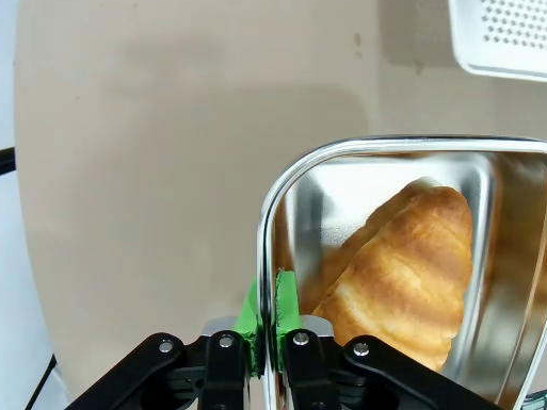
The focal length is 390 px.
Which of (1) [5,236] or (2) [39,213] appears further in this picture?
(1) [5,236]

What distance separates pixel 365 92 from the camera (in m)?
0.31

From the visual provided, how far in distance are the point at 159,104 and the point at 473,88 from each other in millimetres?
283

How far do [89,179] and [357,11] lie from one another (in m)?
0.28

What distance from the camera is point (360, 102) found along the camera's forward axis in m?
0.32

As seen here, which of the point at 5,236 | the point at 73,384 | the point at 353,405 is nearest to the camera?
the point at 353,405

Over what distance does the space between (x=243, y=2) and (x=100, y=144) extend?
0.18 m

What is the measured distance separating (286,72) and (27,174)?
10.48 inches

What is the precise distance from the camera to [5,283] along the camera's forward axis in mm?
776

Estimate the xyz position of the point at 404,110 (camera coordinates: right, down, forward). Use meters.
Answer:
(0.114, -0.083, 0.318)

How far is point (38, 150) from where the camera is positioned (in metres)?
0.32

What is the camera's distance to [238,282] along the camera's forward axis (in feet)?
1.18

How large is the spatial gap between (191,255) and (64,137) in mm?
163

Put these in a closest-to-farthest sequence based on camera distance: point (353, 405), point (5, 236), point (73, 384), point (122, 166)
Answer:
point (353, 405), point (122, 166), point (73, 384), point (5, 236)

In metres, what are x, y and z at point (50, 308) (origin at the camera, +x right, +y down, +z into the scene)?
(-0.245, 0.114, 0.368)

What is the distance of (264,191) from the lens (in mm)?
335

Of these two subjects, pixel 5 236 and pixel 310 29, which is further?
pixel 5 236

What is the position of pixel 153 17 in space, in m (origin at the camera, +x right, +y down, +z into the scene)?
(-0.104, -0.160, 0.295)

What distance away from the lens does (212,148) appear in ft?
1.07

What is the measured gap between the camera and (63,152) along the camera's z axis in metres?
0.32

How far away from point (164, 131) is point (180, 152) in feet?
0.08

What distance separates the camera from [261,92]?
0.31m

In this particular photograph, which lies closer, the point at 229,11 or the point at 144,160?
the point at 229,11
